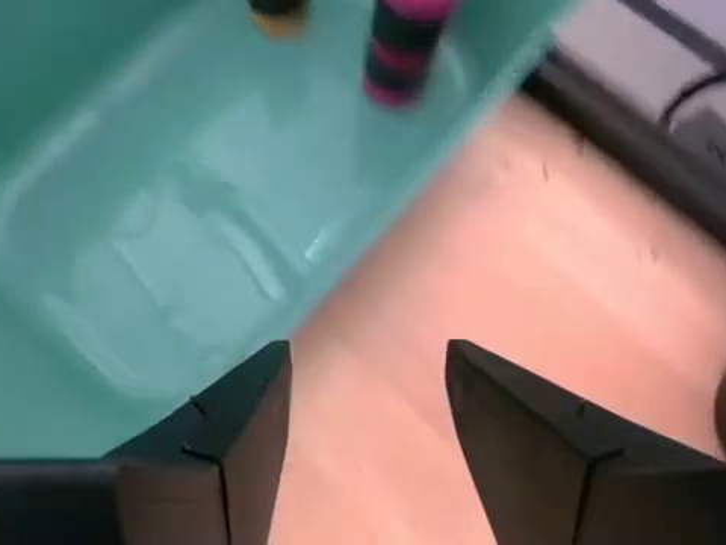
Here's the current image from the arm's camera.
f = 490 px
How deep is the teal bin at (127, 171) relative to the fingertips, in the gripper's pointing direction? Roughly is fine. Roughly 6 in ahead of the tips.
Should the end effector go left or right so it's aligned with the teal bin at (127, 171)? Left!
